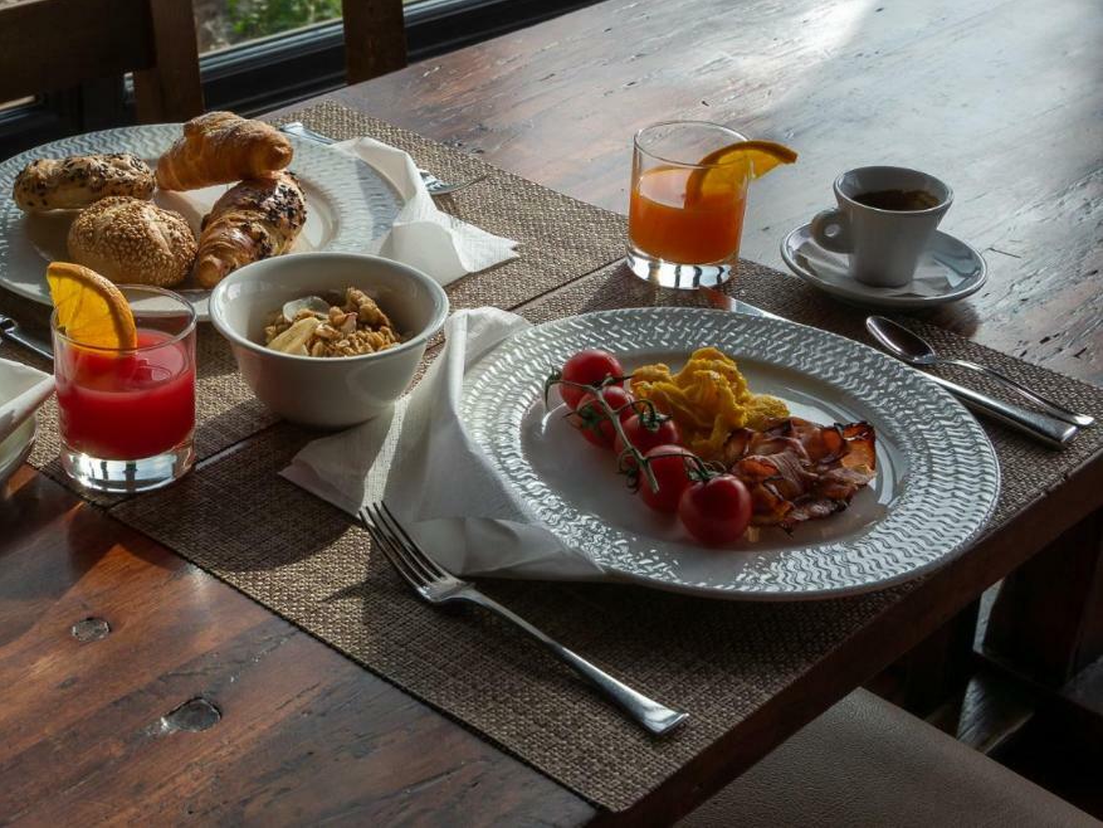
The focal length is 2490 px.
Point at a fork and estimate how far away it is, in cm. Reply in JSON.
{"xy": [465, 593], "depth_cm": 116.0}
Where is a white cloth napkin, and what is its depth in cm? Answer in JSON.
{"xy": [442, 469], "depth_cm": 121.6}
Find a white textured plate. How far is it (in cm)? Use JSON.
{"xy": [785, 366], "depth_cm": 133.7}
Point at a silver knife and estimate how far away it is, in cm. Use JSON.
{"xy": [958, 389], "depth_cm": 131.9}
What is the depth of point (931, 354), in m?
1.36
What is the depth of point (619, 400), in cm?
125.2
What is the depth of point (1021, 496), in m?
1.24
